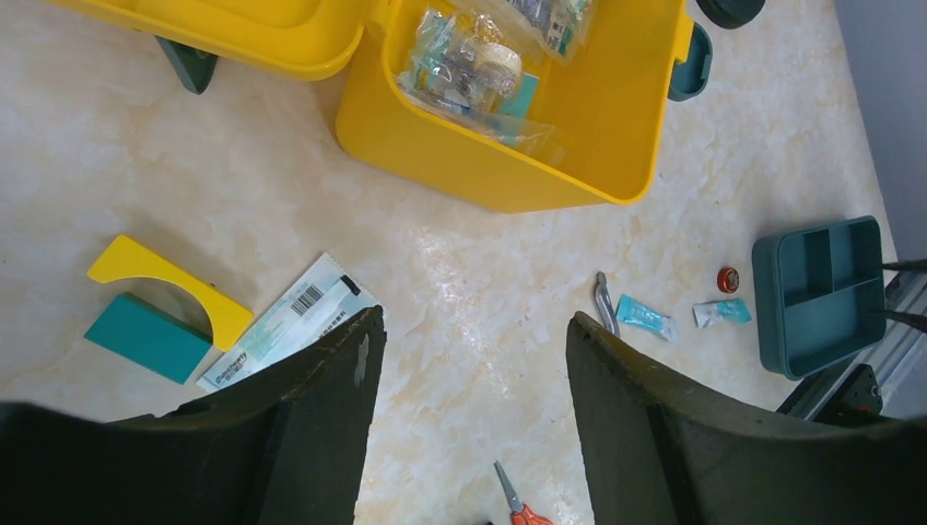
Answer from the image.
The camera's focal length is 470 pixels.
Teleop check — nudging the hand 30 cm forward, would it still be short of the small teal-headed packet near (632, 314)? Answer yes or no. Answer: No.
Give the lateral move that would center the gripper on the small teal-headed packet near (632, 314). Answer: Right 14.2 cm.
